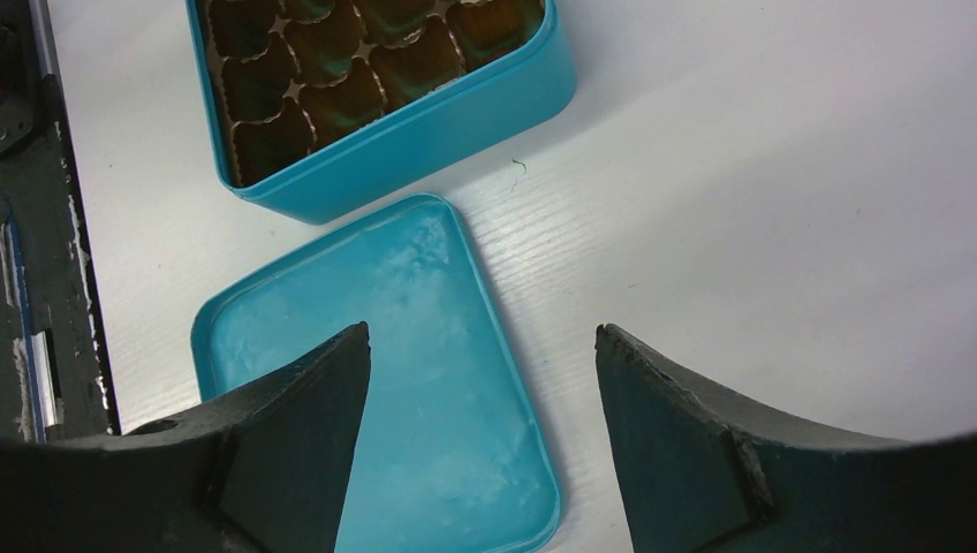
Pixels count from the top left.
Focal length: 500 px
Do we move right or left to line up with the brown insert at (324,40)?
Left.
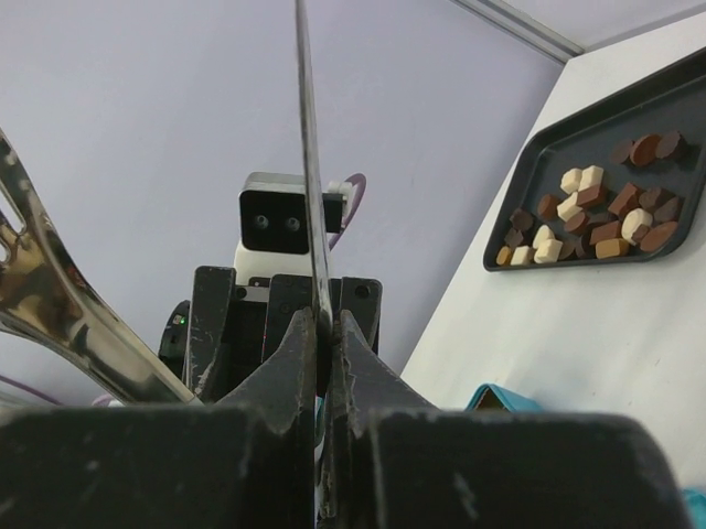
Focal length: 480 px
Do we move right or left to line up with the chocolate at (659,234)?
Right.
